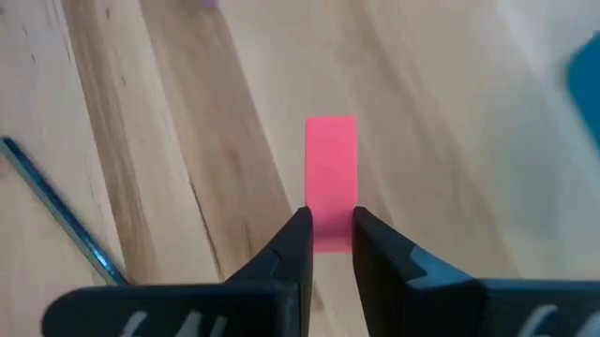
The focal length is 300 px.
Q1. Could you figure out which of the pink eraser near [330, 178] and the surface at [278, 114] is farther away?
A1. My answer is the surface at [278, 114].

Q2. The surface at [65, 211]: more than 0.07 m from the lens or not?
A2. yes

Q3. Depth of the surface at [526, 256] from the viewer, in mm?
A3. The camera is 133 mm from the surface at [526, 256].

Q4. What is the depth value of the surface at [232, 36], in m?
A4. Estimated at 0.156 m.

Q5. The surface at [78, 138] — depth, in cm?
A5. Looks like 15.6 cm.

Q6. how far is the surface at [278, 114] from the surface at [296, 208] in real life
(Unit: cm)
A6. Looks like 4.6 cm.

